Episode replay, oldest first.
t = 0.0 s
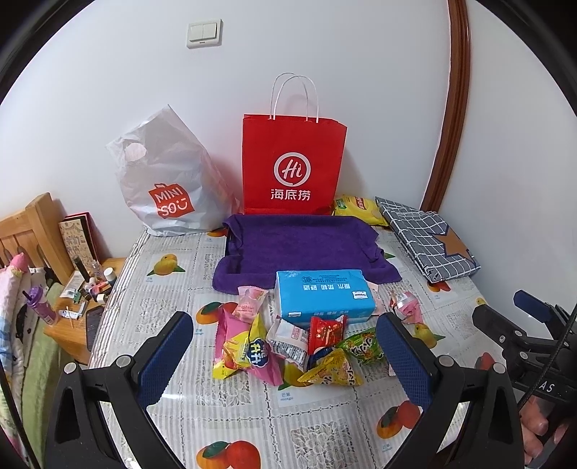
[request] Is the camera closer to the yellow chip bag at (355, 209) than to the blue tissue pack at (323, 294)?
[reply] No.
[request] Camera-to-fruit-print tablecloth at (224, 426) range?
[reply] Around 0.21m.
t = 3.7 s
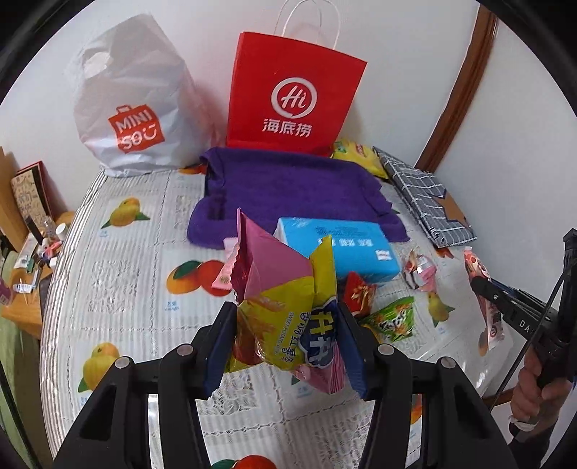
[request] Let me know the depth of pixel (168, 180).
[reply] Around 0.35m.
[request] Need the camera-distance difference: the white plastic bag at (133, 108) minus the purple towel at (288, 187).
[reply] Around -0.17m.
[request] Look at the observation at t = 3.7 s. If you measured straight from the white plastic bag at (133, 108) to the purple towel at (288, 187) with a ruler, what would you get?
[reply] Around 0.31m.
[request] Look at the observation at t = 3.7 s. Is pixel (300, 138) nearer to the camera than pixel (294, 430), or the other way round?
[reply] Pixel (294, 430).
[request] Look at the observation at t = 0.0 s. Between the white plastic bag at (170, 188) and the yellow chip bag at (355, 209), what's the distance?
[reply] Around 0.48m.
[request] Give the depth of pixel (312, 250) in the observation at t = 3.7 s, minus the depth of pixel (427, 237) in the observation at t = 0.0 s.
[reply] -0.32m.
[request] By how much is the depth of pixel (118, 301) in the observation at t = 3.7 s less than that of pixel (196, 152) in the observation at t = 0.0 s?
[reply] 0.19m.
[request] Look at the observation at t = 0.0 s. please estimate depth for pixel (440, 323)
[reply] Around 0.36m.
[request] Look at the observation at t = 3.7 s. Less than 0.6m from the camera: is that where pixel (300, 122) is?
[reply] Yes.
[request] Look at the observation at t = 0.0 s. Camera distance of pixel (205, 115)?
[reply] Around 0.47m.
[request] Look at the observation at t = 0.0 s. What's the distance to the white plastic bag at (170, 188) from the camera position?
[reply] Around 0.42m.
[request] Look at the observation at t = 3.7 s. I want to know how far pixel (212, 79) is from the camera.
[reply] Around 0.35m.
